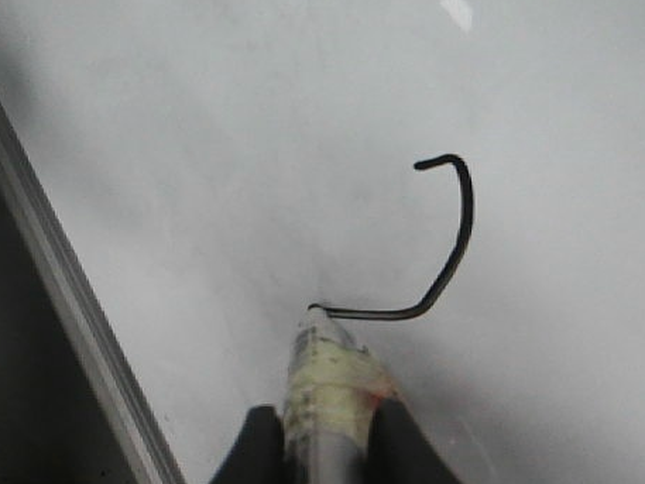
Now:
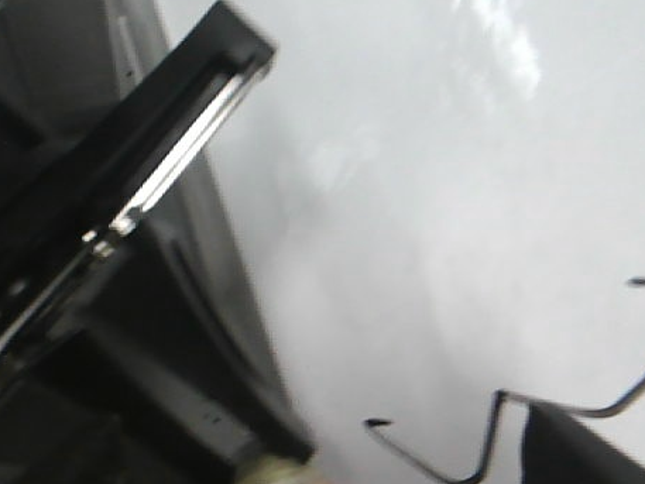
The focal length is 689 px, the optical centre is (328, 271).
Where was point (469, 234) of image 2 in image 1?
[259, 146]
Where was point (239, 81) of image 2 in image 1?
moved
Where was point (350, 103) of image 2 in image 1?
[123, 21]
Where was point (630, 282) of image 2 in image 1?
[415, 167]
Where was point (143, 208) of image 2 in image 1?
moved
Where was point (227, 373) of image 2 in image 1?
moved
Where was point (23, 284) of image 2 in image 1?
moved
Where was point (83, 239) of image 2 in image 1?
moved
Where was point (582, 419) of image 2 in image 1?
[391, 326]
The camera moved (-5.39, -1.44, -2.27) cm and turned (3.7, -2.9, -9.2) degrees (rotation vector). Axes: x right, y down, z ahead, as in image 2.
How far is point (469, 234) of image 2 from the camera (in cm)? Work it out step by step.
In image 1: (259, 146)
Lens distortion: small
With the camera's turn undone = (259, 146) rotated by (-3.7, 2.9, 9.2) degrees = (311, 185)
Disparity in x = 311 - 469 = -158 px
Pixels from centre = 311 - 328 = -17 px
Depth = (focal length · move right - pixels from centre · move ahead) / disparity = (689 · (-5.39) - (-17) · (-2.27)) / (-158) = (-3713.71 - 38.59) / (-158) = -3752.3 / (-158) = 23.7 cm
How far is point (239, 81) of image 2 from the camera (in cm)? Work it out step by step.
In image 1: it moved, so can't triangulate
Depth by eye ≈ 16.2 cm
